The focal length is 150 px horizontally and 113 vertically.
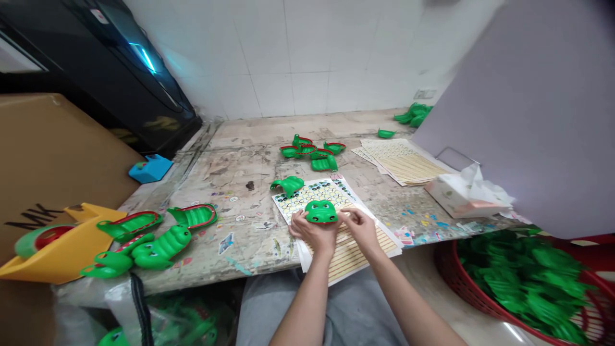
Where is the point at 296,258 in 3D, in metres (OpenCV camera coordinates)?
(-0.022, 0.255, 0.344)

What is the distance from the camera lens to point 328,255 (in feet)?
1.02

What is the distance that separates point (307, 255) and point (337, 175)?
339 mm

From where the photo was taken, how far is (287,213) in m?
0.43

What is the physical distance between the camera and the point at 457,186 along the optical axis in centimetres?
41.4

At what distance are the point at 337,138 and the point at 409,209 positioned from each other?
1.899 feet

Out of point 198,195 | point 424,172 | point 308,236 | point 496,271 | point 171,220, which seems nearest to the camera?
point 308,236

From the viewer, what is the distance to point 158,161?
0.61 metres

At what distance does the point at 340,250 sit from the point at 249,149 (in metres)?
0.69

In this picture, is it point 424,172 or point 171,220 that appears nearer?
point 171,220

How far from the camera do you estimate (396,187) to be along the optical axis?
52.2cm

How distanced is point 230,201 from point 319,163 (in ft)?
1.20

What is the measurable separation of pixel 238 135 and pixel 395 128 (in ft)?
3.17

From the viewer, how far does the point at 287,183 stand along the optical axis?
1.543 ft

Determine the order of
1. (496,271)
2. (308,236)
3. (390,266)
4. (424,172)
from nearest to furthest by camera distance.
1. (390,266)
2. (308,236)
3. (424,172)
4. (496,271)

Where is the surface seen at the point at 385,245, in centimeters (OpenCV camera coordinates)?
(18.8, 22.3, 35.7)

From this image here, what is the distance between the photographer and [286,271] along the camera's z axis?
0.42 meters

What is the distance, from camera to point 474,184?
14.46 inches

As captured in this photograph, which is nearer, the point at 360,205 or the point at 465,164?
the point at 360,205

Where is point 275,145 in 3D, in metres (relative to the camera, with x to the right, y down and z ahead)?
(-0.161, -0.208, 0.803)

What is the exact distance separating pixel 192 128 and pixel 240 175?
0.71 m

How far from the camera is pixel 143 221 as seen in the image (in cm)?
42.2

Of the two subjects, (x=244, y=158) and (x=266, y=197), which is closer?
(x=266, y=197)
